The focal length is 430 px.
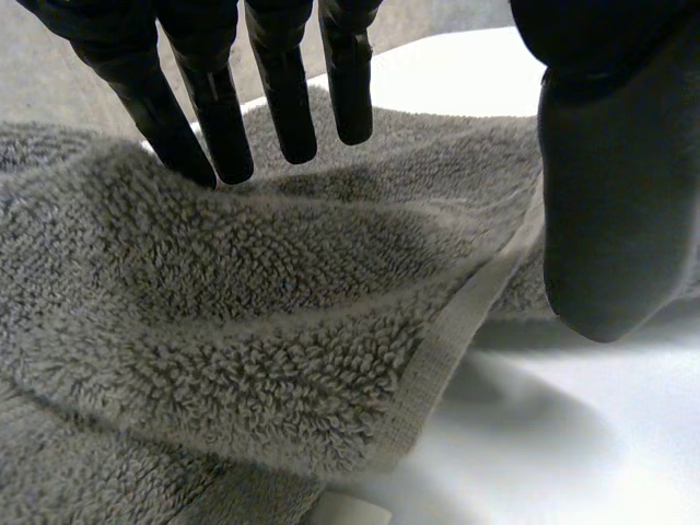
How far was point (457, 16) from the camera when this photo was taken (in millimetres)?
924

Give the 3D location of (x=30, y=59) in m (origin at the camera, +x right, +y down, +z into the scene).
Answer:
(-0.401, -0.258, 0.532)

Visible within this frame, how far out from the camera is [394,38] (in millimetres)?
846

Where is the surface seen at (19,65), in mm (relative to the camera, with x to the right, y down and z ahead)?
(-411, -249, 528)

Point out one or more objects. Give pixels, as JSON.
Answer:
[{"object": "hem", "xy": [459, 327]}]

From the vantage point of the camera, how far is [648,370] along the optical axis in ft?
0.634

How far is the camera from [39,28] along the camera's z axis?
529 mm

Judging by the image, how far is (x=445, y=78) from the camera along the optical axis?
527 mm

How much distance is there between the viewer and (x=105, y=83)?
58.6 centimetres

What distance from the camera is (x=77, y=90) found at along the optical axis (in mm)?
570

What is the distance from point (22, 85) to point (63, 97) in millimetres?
43

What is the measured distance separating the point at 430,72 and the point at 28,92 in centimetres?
51.7

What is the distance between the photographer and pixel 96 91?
0.583 meters
